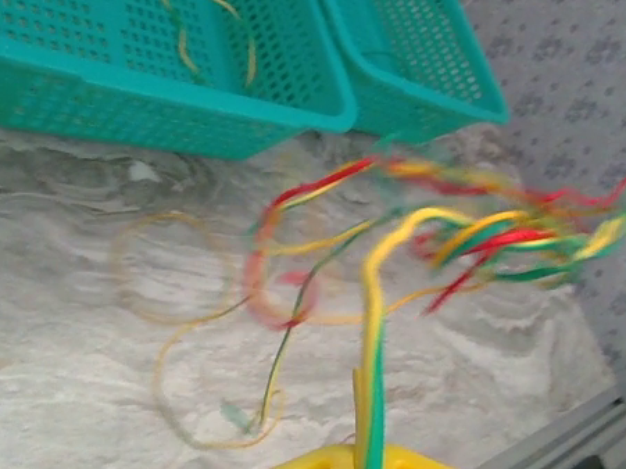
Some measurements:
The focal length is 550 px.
From the viewpoint of this photo, the point at [88, 24] is 0.44 m away.
From the viewpoint of this photo, the point at [278, 367] is 0.40 m away.
From the viewpoint of this photo, the point at [539, 289] is 0.68 m away.
From the viewpoint of this photo, the point at [586, 196] is 0.80 m away.
From the viewpoint of this photo, the point at [301, 72] is 0.45 m away.
From the viewpoint of this photo, the point at [304, 462] is 0.08 m away.
Relative to the camera, the point at [120, 61] sits at a depth of 0.44 m.
